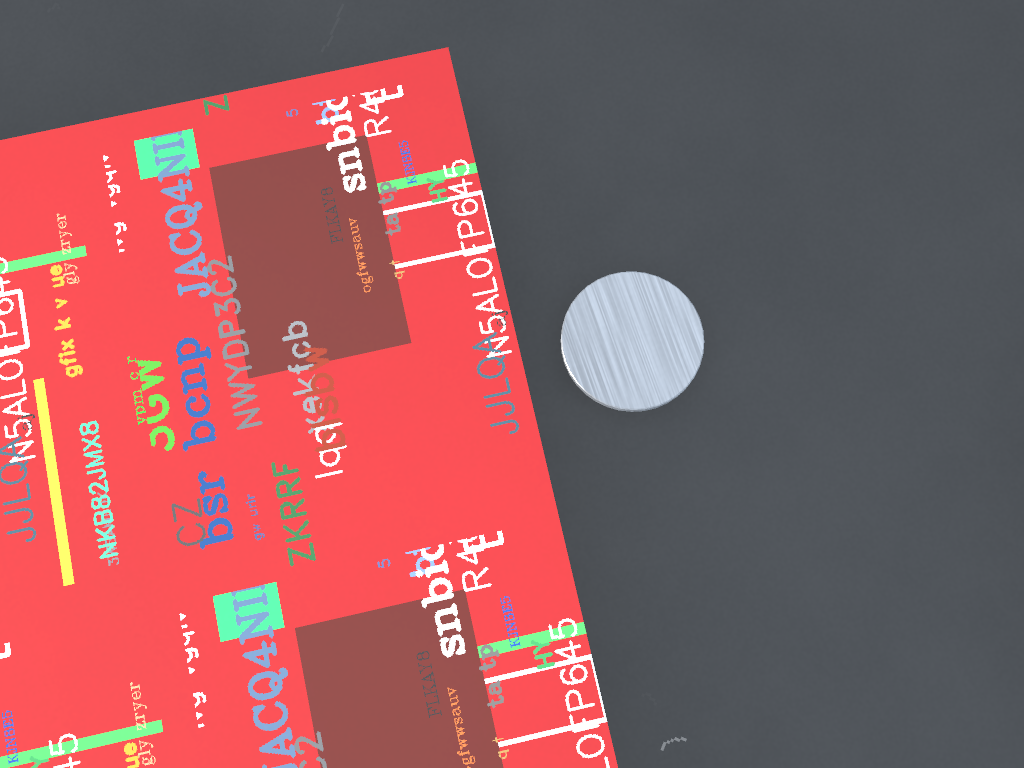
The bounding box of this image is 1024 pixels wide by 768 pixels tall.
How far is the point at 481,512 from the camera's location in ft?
0.675

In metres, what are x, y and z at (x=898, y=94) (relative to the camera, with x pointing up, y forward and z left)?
(0.055, 0.241, -0.073)

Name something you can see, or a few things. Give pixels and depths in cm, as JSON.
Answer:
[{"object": "coin", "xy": [632, 341], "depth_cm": 22.9}]

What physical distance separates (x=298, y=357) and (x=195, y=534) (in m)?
0.033

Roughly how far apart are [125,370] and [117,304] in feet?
0.038

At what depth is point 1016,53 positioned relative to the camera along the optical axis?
0.243 metres

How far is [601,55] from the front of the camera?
0.798 feet

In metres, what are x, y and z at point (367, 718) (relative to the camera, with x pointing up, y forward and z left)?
(-0.052, 0.198, 0.023)

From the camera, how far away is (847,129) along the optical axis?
0.787ft

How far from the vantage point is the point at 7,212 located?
0.217 m

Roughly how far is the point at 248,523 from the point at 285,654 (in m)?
0.022

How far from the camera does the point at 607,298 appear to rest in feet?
0.755

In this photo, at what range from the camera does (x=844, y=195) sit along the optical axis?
0.237 meters

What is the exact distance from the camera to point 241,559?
0.204m

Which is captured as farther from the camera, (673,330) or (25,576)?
(673,330)
